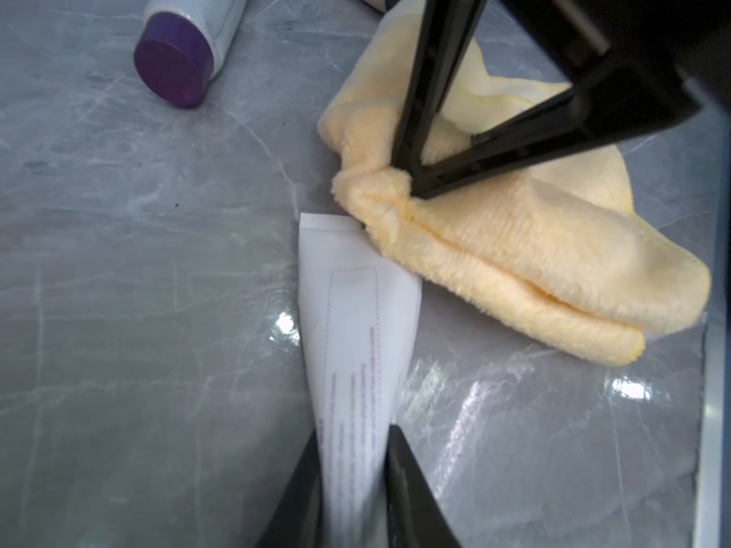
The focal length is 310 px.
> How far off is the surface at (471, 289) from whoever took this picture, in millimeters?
It's roughly 106 mm from the lens.
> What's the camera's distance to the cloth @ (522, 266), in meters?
Its depth is about 0.103 m.
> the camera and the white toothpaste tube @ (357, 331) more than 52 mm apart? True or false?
True.
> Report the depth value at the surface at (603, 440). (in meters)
Maybe 0.121 m.
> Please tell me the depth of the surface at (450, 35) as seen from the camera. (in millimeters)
Looks like 75 mm.
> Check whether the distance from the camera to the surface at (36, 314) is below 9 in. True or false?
True.
